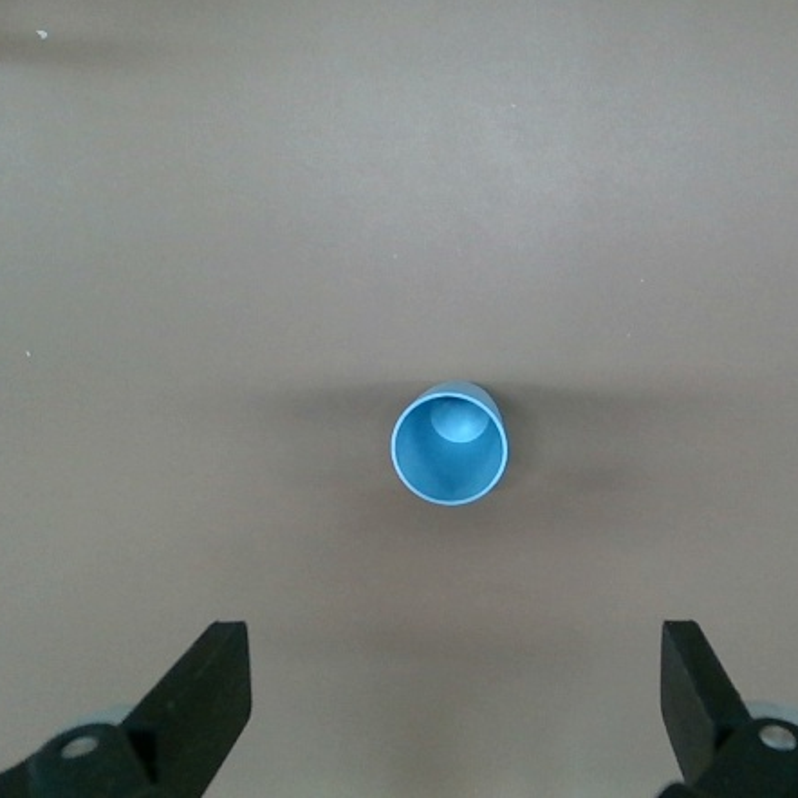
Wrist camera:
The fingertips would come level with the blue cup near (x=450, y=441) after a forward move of 0.403 meters.
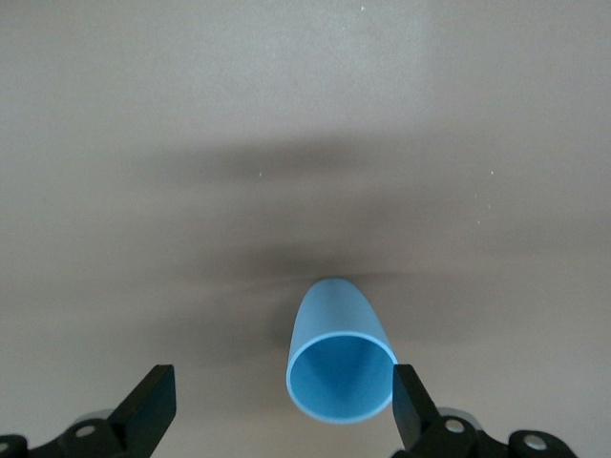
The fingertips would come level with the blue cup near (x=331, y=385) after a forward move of 0.141 meters.
